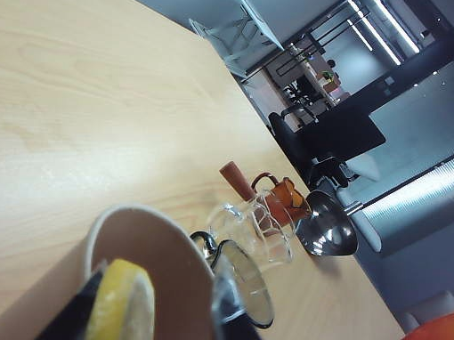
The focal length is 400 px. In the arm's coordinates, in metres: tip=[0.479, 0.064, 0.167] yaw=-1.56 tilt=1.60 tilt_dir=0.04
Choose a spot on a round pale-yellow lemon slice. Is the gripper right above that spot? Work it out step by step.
Round pale-yellow lemon slice: pixel (121, 306)
Spot straight below the gripper: (148, 297)
Error right in the picture ≈ -0.008 m
Error up in the picture ≈ -0.010 m
Picture right, in the arm's axes = (cos(yaw), sin(yaw)) = (cos(-1.56), sin(-1.56)) = (0.011, -1.000)
Picture up, in the arm's axes = (-sin(yaw), cos(yaw)) = (1.000, 0.011)
Move = error right × picture right + error up × picture up = -0.008 × (0.011, -1.000) + (-0.010) × (1.000, 0.011) = (-0.010, 0.008) m
New position = tip + move = (0.479, 0.064) + (-0.010, 0.008) = (0.469, 0.072) m
Distance to move = √((-0.010)² + 0.008²) = 0.013 m
Lined up (within 0.02 m)? 0.013 < 0.02, so yes
